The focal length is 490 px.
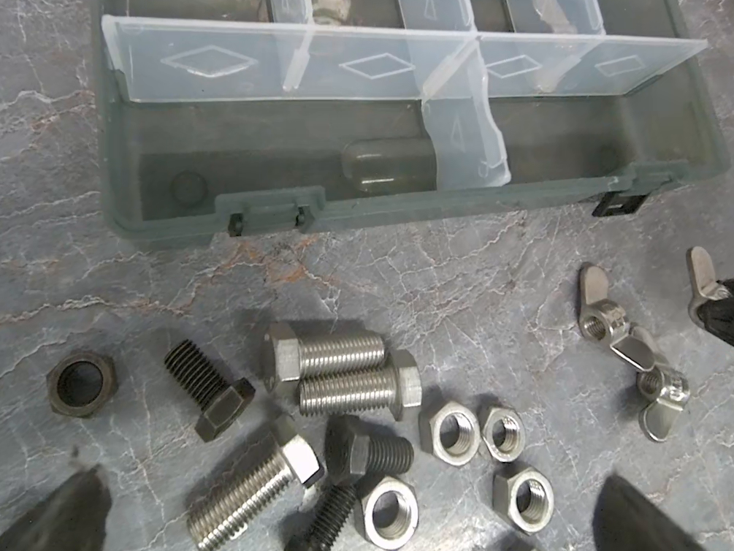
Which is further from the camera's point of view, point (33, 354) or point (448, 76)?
point (448, 76)

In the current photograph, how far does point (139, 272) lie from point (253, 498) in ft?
0.301

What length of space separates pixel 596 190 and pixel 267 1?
18.0 cm

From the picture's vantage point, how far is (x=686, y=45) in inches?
9.73

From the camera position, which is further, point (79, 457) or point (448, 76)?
point (448, 76)

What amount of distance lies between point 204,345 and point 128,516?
61 millimetres

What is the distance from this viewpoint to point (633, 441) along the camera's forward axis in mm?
271

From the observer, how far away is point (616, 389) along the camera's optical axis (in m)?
0.272

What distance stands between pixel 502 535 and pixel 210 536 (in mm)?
130

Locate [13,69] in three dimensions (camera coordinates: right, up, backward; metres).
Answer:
(-0.146, 0.079, -0.186)

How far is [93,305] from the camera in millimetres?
187

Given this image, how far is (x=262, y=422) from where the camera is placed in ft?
0.667

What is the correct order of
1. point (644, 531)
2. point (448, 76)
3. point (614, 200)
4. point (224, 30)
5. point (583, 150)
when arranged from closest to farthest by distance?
point (644, 531)
point (224, 30)
point (448, 76)
point (614, 200)
point (583, 150)

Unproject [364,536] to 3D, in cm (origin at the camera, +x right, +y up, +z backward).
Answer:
(-0.2, -9.5, -20.6)

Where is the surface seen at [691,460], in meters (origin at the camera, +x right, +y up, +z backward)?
(0.172, -0.091, -0.283)

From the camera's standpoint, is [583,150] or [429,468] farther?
[583,150]

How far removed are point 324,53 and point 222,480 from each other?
0.540ft

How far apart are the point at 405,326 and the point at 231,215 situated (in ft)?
0.330

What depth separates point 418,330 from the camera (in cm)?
23.6

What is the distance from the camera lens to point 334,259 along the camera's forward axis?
0.225 meters

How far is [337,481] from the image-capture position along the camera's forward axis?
0.197 metres

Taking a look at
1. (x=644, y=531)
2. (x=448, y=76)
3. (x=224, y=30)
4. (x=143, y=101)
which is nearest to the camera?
(x=644, y=531)

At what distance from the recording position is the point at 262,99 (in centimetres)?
22.2
